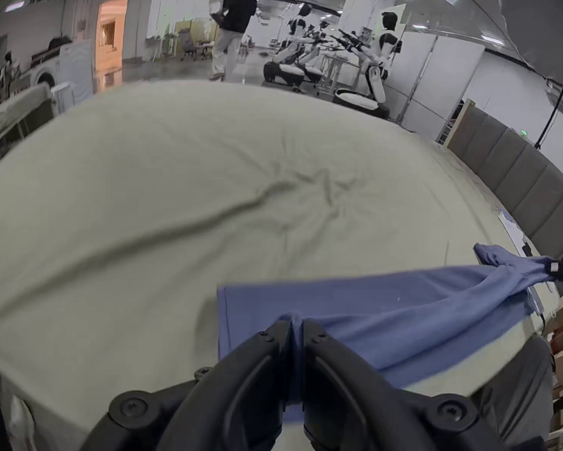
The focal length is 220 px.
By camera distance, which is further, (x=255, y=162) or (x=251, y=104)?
(x=251, y=104)

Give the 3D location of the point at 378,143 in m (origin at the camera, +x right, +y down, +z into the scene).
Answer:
(0.313, -0.270, 0.630)

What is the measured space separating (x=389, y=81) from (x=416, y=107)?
3.558 ft

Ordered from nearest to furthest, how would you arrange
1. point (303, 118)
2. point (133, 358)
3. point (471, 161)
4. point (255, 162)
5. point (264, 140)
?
point (133, 358) < point (255, 162) < point (264, 140) < point (303, 118) < point (471, 161)

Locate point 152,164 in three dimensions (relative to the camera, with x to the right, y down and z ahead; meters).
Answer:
(-0.215, -0.101, 0.314)

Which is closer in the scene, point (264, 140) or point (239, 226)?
point (239, 226)

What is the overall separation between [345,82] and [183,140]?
5417 millimetres

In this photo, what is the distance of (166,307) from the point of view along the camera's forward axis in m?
0.171

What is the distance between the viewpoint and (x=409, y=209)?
0.382 meters

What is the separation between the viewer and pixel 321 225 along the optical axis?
0.948 ft

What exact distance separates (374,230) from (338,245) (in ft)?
0.265

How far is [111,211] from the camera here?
22.9cm

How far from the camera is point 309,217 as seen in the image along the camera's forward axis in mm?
295

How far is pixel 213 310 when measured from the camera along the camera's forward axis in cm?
18.0

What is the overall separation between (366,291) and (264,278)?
0.357 ft

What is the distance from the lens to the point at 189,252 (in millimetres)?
217

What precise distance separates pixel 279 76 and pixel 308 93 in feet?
2.004

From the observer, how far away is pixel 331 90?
3918 mm

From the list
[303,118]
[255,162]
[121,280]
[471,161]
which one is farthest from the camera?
[471,161]

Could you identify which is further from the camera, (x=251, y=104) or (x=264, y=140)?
(x=251, y=104)

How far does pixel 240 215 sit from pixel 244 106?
495 millimetres

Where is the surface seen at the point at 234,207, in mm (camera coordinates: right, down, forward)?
(-61, -24, 278)

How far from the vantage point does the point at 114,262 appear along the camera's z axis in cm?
18.5
